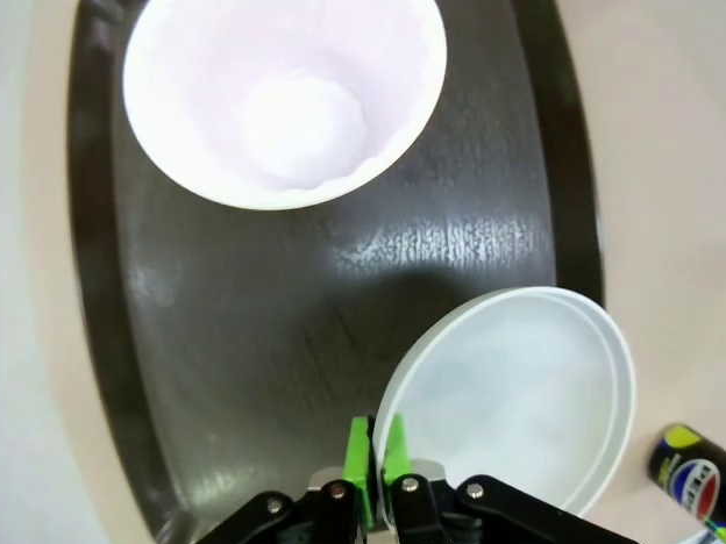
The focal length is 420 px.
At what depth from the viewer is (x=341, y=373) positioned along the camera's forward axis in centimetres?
23.5

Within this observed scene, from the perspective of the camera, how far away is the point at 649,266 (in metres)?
0.262

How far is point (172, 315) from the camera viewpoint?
8.49 inches

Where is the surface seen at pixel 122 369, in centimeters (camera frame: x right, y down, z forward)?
(-14.0, 5.7, 21.5)

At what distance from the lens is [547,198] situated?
238 millimetres

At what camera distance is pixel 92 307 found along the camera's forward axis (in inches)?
8.15

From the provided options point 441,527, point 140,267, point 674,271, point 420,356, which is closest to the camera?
point 441,527

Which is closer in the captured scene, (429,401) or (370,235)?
(429,401)

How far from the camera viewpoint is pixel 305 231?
220 millimetres

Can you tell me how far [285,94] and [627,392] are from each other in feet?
0.702

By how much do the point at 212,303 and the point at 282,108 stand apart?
11.1cm

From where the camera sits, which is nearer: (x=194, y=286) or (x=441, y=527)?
(x=441, y=527)

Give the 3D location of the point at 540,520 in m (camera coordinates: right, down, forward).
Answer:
(0.040, 0.054, 0.076)

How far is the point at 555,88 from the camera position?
0.746 ft

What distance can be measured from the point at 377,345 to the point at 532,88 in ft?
0.591

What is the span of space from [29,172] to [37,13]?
10.6 cm

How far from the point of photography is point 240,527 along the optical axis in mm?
82

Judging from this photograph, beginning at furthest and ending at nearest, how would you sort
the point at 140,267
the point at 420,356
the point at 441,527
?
the point at 140,267, the point at 420,356, the point at 441,527

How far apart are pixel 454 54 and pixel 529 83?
0.167 feet

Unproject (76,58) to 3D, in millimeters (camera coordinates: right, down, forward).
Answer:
(-165, -125, 182)

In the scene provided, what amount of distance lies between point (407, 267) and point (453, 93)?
102 millimetres

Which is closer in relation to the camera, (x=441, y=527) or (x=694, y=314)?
(x=441, y=527)

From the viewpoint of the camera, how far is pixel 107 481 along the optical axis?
22.4 centimetres
